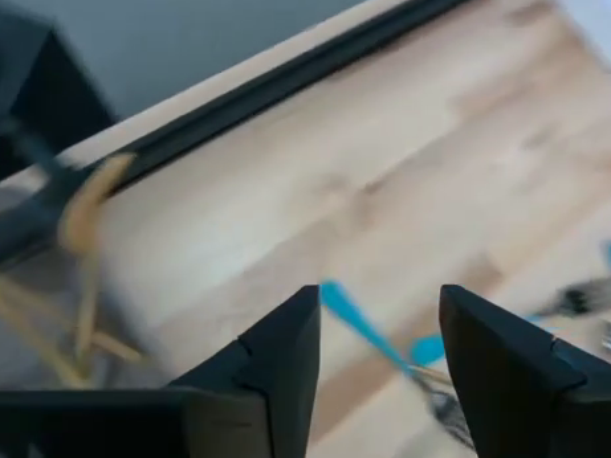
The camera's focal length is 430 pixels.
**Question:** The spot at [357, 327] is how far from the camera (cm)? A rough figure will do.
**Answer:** 32 centimeters.

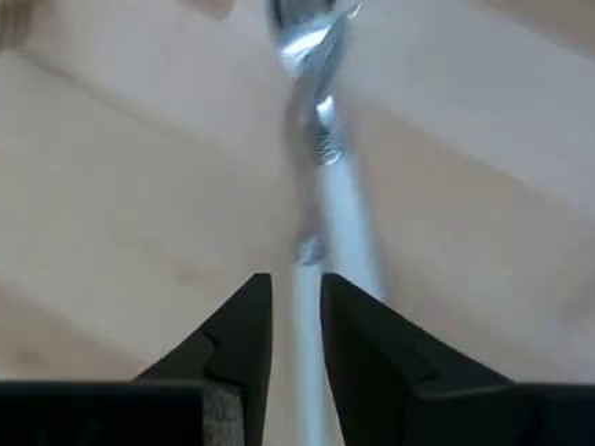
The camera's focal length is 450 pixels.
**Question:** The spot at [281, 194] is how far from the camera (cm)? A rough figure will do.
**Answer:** 17 centimeters.

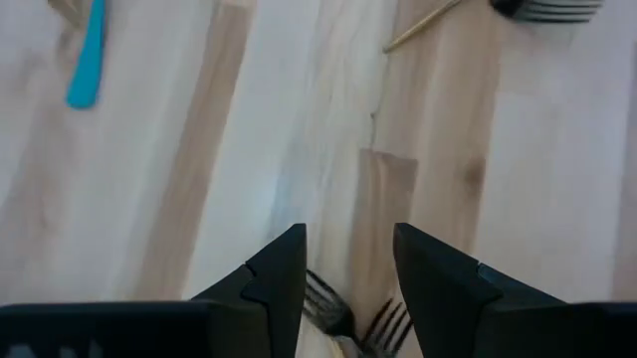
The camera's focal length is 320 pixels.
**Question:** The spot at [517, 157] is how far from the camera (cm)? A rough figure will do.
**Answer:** 21 centimeters.

